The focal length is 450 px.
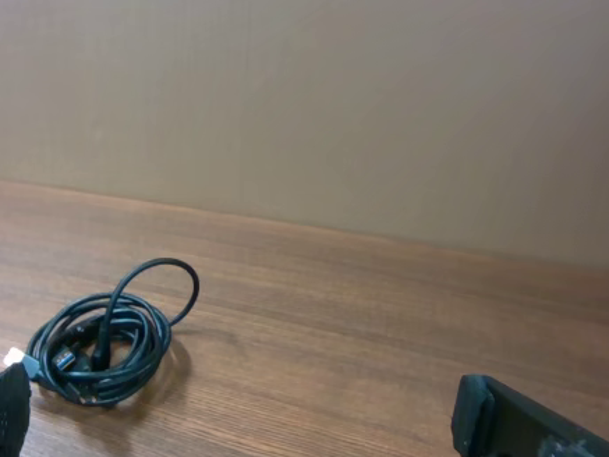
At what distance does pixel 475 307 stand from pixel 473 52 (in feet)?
0.927

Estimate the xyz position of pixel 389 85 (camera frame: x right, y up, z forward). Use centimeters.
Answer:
(10.0, 17.2, 56.1)

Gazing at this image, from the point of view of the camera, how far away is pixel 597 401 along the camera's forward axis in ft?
1.247

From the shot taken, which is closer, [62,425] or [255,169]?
[62,425]

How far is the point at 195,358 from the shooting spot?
37.4 centimetres

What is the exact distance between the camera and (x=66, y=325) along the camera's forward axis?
361 millimetres

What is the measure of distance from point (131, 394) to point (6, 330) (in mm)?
151

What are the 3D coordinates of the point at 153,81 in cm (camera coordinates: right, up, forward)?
(-21.0, 20.6, 61.1)

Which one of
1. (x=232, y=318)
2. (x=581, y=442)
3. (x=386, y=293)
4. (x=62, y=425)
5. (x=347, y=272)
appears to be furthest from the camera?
(x=347, y=272)

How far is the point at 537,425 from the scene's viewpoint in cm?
7.7

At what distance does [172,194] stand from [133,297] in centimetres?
31.9

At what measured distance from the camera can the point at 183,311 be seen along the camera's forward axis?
0.402 meters

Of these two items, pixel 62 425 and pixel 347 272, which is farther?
pixel 347 272

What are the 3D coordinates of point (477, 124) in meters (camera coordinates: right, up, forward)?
(0.201, 0.123, 0.561)

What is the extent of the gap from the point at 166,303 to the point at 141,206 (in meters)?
0.265

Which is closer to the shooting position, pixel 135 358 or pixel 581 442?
pixel 581 442

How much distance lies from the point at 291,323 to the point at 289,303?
36 mm

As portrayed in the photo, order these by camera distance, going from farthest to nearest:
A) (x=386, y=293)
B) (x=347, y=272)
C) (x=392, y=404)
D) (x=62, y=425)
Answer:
(x=347, y=272)
(x=386, y=293)
(x=392, y=404)
(x=62, y=425)

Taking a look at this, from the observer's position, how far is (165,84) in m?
0.610

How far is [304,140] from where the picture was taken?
0.605 m

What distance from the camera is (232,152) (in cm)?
63.0

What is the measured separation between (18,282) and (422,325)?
1.378 feet

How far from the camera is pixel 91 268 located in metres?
0.490
